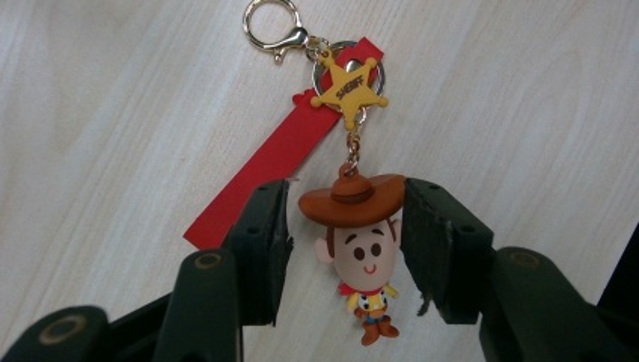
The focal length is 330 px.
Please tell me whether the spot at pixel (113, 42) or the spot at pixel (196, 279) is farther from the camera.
spot at pixel (113, 42)

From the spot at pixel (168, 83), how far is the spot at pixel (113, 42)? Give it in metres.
0.027

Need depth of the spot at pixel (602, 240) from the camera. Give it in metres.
0.147

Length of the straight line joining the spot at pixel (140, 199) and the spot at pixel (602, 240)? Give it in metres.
0.205

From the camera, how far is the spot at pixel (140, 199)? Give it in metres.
0.139

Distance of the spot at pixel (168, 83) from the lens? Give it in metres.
0.136

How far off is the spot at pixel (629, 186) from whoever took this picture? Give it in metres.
0.146

